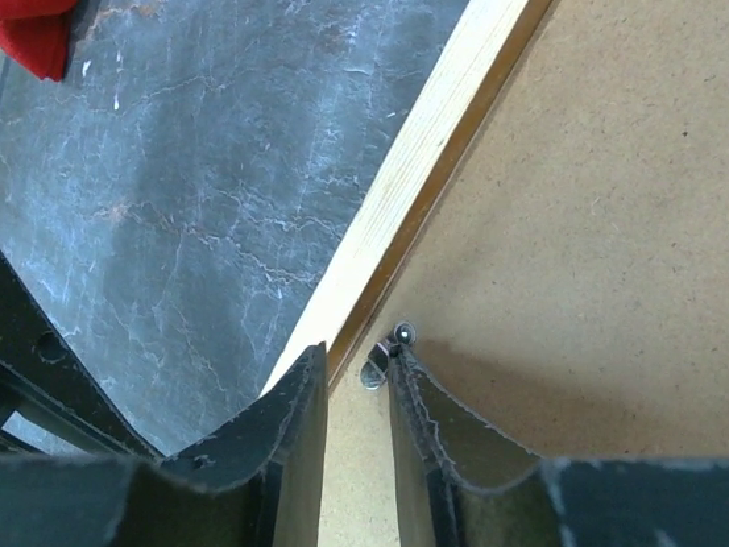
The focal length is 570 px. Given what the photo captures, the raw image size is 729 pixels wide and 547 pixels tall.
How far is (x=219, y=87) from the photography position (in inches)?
9.15

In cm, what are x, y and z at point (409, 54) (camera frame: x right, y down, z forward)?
(1.3, -6.5, 17.1)

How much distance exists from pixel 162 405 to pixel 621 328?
19.8cm

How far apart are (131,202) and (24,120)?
0.16m

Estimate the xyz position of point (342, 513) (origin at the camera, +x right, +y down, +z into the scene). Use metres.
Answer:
(-0.007, 0.070, 0.163)

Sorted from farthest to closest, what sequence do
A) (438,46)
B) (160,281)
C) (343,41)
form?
(160,281)
(343,41)
(438,46)

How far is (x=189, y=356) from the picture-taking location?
0.24 m

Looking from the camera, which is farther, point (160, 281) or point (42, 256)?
point (42, 256)

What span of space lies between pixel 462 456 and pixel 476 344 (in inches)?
2.47

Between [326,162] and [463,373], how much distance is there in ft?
0.29

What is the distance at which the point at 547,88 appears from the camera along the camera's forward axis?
12.7cm

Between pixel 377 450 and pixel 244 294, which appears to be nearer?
pixel 377 450

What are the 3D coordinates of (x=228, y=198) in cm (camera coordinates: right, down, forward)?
(-5.3, -2.9, 22.4)

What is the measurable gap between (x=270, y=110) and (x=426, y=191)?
94 mm

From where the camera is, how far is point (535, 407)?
0.412ft

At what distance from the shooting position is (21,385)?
0.16 meters

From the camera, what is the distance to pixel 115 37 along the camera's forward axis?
11.56 inches

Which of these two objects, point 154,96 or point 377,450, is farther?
point 154,96

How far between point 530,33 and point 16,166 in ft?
1.20

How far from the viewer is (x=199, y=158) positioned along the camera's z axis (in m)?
0.24

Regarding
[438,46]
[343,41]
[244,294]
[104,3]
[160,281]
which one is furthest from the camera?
[104,3]

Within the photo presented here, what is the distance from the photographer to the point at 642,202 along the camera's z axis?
11.4 centimetres

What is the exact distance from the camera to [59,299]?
1.057 feet
